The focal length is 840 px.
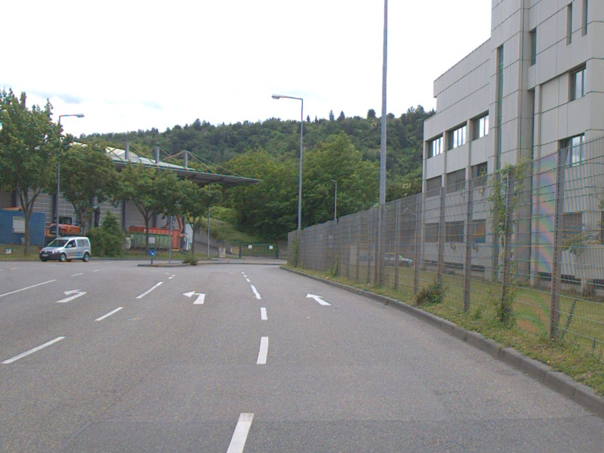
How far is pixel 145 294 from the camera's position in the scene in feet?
80.2

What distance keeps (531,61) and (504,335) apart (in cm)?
4322

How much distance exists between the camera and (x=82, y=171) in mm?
74747

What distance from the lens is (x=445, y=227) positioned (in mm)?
18279

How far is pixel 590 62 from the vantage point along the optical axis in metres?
42.7

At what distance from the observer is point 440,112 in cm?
7454

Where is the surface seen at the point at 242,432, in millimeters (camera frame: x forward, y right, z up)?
(6966, -491, -1619)

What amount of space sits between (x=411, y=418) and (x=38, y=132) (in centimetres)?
6145

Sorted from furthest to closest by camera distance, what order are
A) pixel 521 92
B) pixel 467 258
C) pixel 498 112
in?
pixel 498 112 → pixel 521 92 → pixel 467 258

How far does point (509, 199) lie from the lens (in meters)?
13.5

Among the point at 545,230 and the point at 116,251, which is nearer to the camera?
the point at 545,230

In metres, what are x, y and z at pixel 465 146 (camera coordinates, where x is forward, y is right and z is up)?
(66.46, 13.06, 6.07)

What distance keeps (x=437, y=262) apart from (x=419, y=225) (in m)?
2.28

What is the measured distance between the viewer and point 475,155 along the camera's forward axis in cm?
6392

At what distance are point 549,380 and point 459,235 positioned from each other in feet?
26.5

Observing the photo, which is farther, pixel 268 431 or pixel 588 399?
pixel 588 399

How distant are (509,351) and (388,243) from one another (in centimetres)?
1421

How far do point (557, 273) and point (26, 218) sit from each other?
2942 inches

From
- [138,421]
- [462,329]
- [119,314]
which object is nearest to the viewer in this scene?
[138,421]

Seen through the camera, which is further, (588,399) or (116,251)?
(116,251)

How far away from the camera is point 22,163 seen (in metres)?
65.3

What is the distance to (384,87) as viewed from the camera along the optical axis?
26.1 m

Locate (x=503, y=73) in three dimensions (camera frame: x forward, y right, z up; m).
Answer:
(56.50, 13.70, 10.00)
